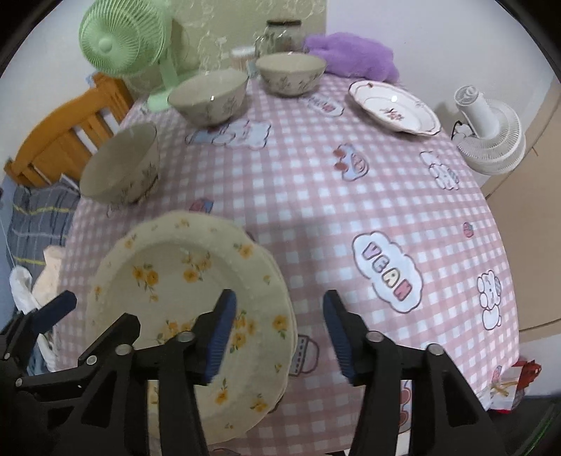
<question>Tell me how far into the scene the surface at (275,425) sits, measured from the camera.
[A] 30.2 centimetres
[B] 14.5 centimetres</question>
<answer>[B]</answer>
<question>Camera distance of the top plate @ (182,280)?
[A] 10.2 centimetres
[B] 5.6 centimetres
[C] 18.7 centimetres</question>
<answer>[C]</answer>
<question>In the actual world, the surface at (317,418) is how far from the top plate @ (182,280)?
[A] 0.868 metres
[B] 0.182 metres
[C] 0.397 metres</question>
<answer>[B]</answer>
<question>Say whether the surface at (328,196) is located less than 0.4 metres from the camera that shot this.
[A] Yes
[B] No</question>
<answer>[A]</answer>
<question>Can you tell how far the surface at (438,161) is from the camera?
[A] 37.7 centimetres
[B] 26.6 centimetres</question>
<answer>[B]</answer>
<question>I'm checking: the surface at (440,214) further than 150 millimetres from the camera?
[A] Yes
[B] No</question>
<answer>[A]</answer>
